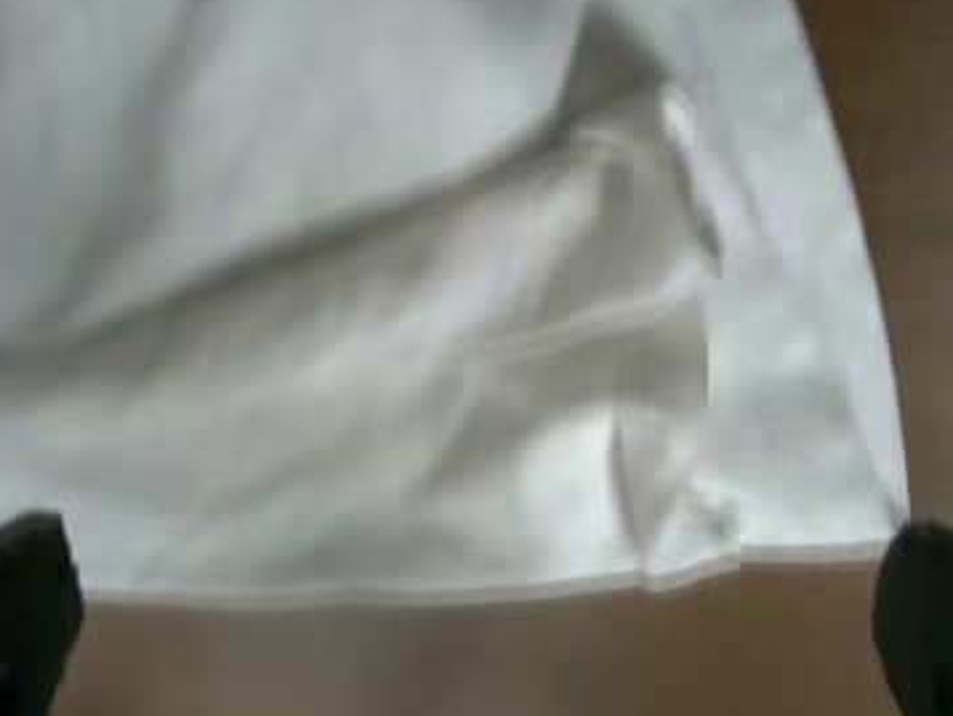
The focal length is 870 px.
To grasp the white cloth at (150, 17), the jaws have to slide left.
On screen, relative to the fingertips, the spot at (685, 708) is lower.
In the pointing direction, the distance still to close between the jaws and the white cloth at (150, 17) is 140 mm.
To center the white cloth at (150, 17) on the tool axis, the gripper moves 80 mm left and 35 mm up.
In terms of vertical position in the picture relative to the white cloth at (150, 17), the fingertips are further down.
